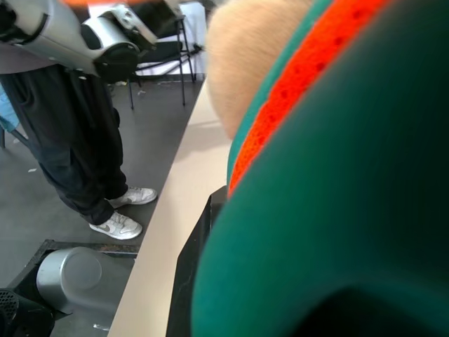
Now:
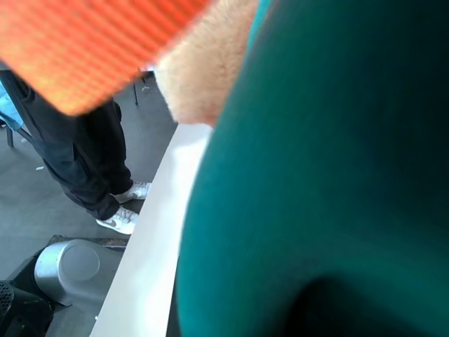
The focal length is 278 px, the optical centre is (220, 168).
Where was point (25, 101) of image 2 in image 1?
[24, 105]
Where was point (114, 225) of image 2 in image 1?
[107, 230]
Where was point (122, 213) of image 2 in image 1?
[116, 218]
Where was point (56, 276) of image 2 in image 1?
[59, 285]
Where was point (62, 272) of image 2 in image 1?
[64, 280]
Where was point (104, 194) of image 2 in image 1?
[98, 199]
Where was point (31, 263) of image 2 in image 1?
[33, 271]
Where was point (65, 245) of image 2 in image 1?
[67, 253]
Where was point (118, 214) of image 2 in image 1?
[113, 219]
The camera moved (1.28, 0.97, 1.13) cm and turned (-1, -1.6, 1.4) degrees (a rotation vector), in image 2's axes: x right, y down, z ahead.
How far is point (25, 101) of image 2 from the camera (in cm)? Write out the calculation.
Same point in image 1: (24, 105)
Lens distortion: small
With the camera's turn undone = (24, 105) rotated by (1, 1.6, -1.4) degrees = (33, 106)
Shift in x = 33 − 25 = 8 px, too small to triangulate
Estimated depth ≈ 68.8 cm
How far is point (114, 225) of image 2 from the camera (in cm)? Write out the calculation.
Same point in image 1: (107, 230)
Lens distortion: small
With the camera's turn undone = (107, 230) rotated by (1, 1.6, -1.4) degrees = (118, 227)
Shift in x = 118 − 114 = 4 px, too small to triangulate
Estimated depth ≈ 104.7 cm
